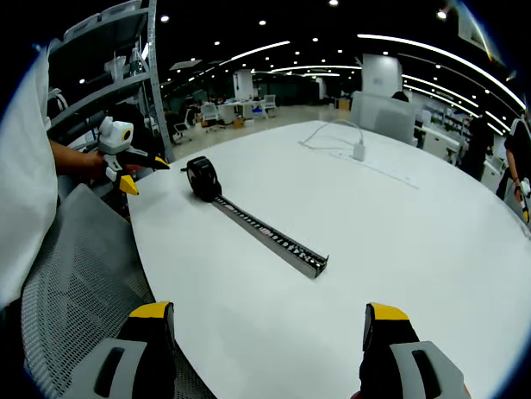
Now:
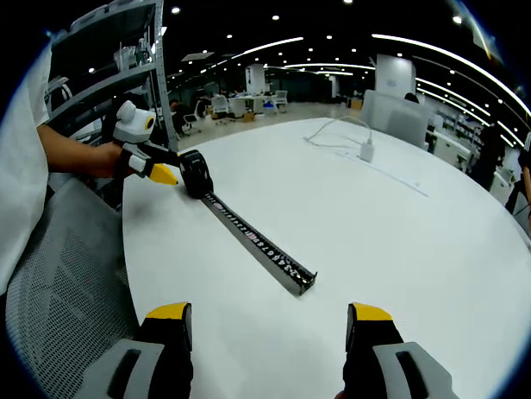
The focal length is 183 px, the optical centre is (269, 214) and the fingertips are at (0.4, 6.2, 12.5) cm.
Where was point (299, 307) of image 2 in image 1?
[314, 288]
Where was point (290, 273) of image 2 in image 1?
[304, 259]
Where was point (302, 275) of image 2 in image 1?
[316, 259]
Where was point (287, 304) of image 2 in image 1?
[302, 287]
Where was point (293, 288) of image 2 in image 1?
[308, 272]
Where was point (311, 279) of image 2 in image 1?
[324, 262]
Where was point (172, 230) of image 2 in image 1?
[185, 231]
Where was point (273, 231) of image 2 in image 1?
[284, 226]
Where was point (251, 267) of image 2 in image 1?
[265, 258]
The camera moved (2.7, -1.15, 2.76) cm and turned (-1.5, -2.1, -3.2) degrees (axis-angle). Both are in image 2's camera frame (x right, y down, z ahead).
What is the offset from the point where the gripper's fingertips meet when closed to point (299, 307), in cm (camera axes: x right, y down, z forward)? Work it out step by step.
Match in image 1: (314, 288)
Lens distortion: too large to triangulate
Depth by eye ≈ 17.0 cm
Right of the camera ≈ 3.1 cm
Down from the camera ≈ 9.5 cm
From the fingertips = (right, down, depth) − fingertips = (3.1, 9.5, 17.0) − (0.4, 6.2, 12.5) = (2.7, 3.3, 4.5) cm
Would closing now pinch that exact spot? no
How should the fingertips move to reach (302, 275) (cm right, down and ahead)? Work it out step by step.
Match in image 1: (316, 259)
Lens distortion: small
With the camera's turn undone = (316, 259) rotated by (1.5, 2.1, 3.2) degrees = (320, 257)
Disparity in x = 320 − 302 = 18 px
Pixels from centre = 320 − 269 = 51 px
Depth = (focal length × move right − pixels from centre × move ahead) / disparity = (183 × 2.7 − 51 × 2.76) / 18 = (494.1 − 140.76) / 18 = 353.34 / 18 = 19.6 cm
Right of the camera ≈ 3.8 cm
Down from the camera ≈ 6.8 cm
From the fingertips = (right, down, depth) − fingertips = (3.8, 6.8, 19.6) − (0.4, 6.2, 12.5) = (3.4, 0.6, 7.1) cm
Would closing now pinch that exact spot? no
